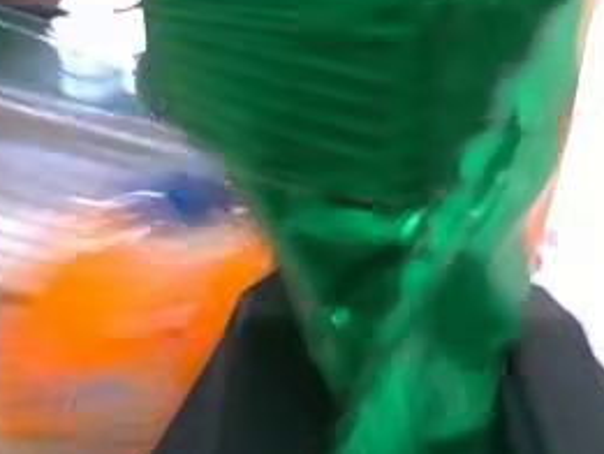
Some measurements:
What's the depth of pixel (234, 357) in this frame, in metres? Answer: 0.068 metres
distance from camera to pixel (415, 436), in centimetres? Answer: 6.3 centimetres
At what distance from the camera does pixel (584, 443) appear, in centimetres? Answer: 6.1 centimetres
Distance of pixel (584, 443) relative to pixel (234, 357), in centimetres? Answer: 2.5 centimetres
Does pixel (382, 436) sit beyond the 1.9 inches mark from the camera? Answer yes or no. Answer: yes
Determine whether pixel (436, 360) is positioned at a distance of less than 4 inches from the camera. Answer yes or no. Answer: yes
